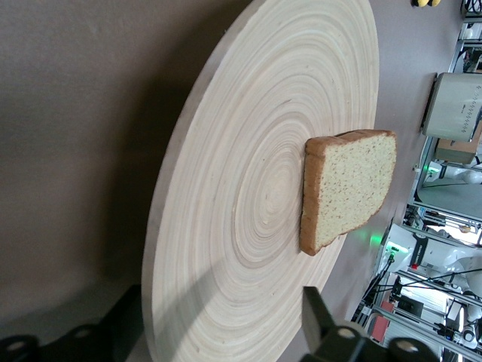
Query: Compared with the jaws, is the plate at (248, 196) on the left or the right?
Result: To center on the plate at (248, 196), the arm must translate right.
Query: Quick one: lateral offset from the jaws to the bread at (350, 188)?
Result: To line the gripper up with the bread at (350, 188), it needs to move 11.7 cm right.
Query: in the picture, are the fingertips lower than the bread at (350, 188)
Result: Yes.
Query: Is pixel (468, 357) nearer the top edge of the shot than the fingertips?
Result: No.
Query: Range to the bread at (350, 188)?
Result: The camera is separated from the bread at (350, 188) by 29.2 cm.
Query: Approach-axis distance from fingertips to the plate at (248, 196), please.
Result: The fingertips would draw even with the plate at (248, 196) after a forward move of 4.3 cm.
